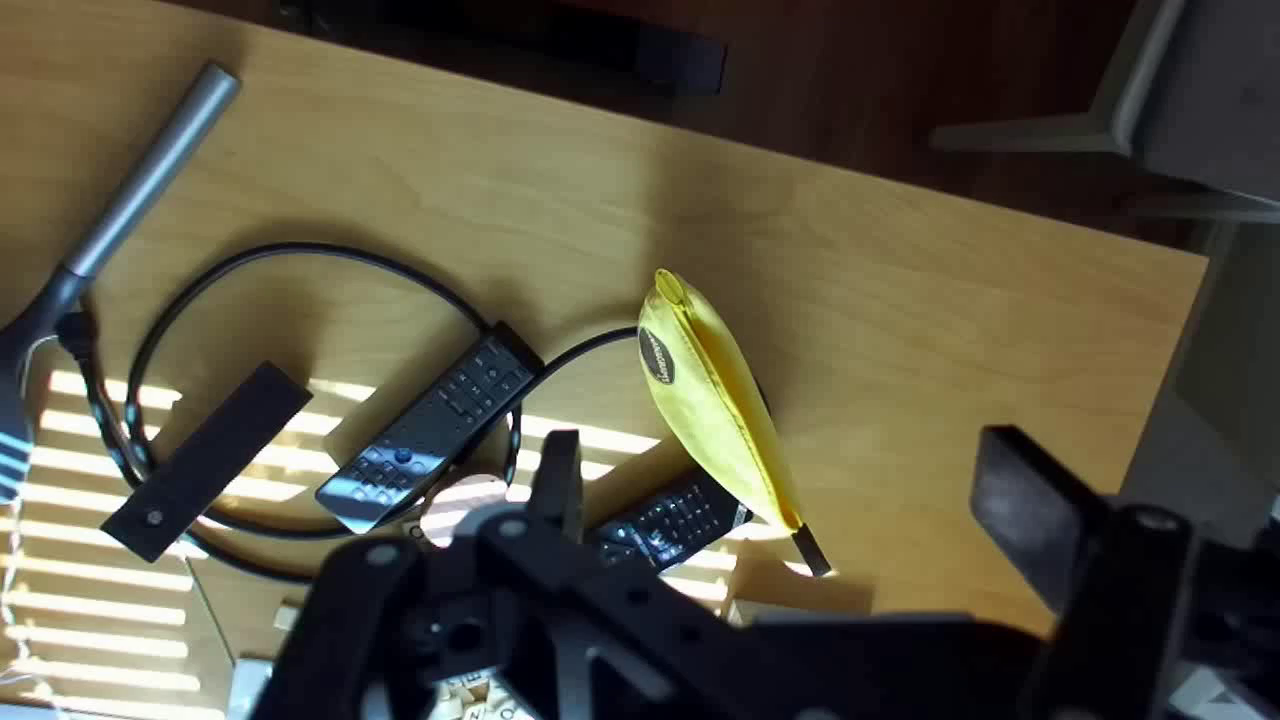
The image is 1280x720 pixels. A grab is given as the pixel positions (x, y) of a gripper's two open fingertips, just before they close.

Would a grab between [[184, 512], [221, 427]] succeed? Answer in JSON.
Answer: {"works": false, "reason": "too_narrow"}

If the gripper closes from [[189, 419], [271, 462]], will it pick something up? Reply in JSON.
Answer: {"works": true}

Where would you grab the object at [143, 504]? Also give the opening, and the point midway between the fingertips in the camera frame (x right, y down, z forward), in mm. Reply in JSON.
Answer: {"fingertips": [[187, 417], [262, 473]], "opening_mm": 59, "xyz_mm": [-281, 54, 492]}

